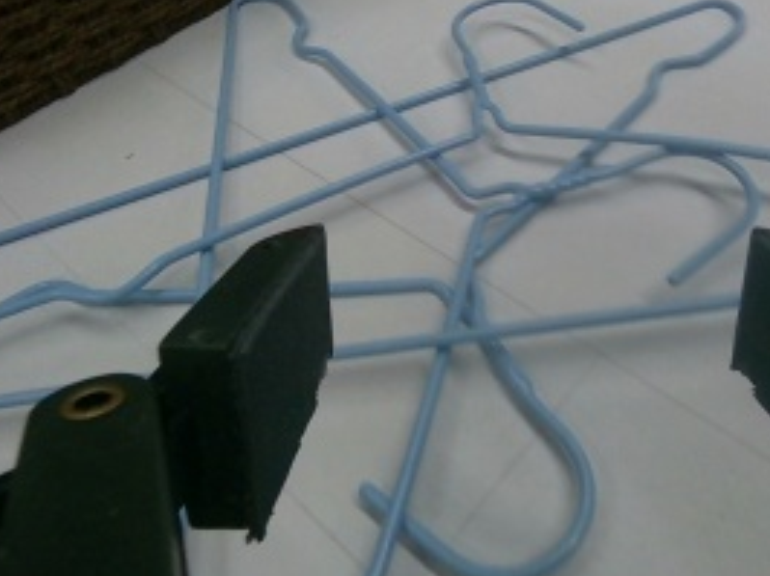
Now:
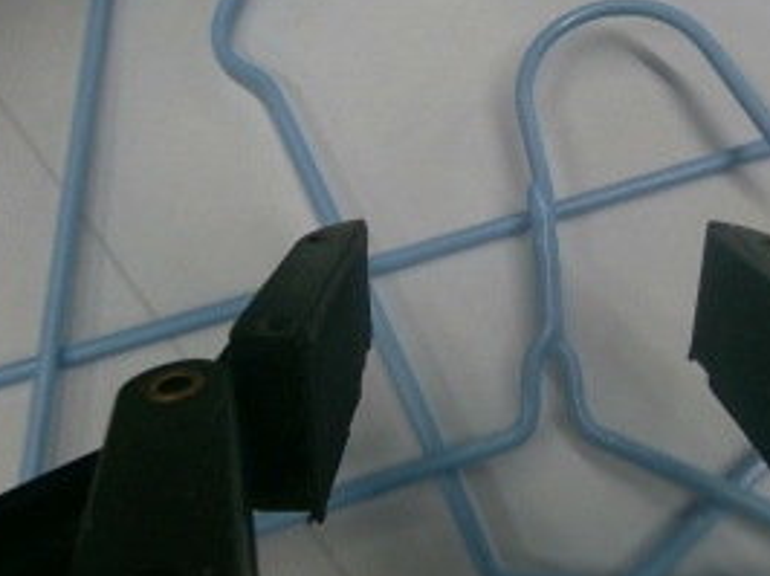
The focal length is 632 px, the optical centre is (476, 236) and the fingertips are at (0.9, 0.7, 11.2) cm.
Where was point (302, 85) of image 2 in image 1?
[341, 56]
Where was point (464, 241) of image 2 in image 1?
[434, 94]
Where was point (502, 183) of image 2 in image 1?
[450, 76]
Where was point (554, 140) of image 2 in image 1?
[474, 56]
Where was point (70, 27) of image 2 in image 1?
[215, 55]
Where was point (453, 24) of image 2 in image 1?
[415, 26]
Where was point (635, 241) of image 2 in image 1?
[522, 85]
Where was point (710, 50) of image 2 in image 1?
[544, 6]
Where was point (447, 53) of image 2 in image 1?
[414, 35]
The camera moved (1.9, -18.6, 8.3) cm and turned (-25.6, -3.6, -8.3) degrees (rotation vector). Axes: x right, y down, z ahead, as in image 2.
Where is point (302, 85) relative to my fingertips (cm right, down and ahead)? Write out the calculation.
Match in image 1: (341, 56)
Lens distortion: small
Without the rotation = (341, 56) rotated by (25.6, 3.6, 8.3) degrees = (409, -340)
Parallax in y = -340 - 85 = -425 px
Pixels from centre = -340 - 236 = -576 px
Depth = (focal length × move down - pixels from centre × move ahead) / parallax = (632 × (-18.6) - (-576) × 8.3) / (-425) = (-11755.2 - (-4780.8)) / (-425) = -6974.4 / (-425) = 16.4 cm
Right of the camera = (x - centre x) × depth / focal length = (302 - 476) × 16.4 / 632 = -4.5 cm
Down from the camera = (y - centre y) × depth / focal length = (85 - 236) × 16.4 / 632 = -3.9 cm
From the fingertips = (right, down, depth) - fingertips = (-4.5, -3.9, 16.4) - (0.9, 0.7, 11.2) = (-5.4, -4.6, 5.2) cm
Between the fingers? no
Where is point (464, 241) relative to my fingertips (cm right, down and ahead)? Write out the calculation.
Match in image 1: (434, 94)
Lens distortion: small
Without the rotation = (434, 94) rotated by (25.6, 3.6, 8.3) degrees = (519, -264)
Parallax in y = -264 - 241 = -505 px
Pixels from centre = -264 - 236 = -500 px
Depth = (focal length × move down - pixels from centre × move ahead) / parallax = (632 × (-18.6) - (-500) × 8.3) / (-505) = (-11755.2 - (-4150)) / (-505) = -7605.2 / (-505) = 15.1 cm
Right of the camera = (x - centre x) × depth / focal length = (464 - 476) × 15.1 / 632 = -0.3 cm
Down from the camera = (y - centre y) × depth / focal length = (241 - 236) × 15.1 / 632 = 0.1 cm
From the fingertips = (right, down, depth) - fingertips = (-0.3, 0.1, 15.1) - (0.9, 0.7, 11.2) = (-1.2, -0.6, 3.9) cm
Between the fingers? no
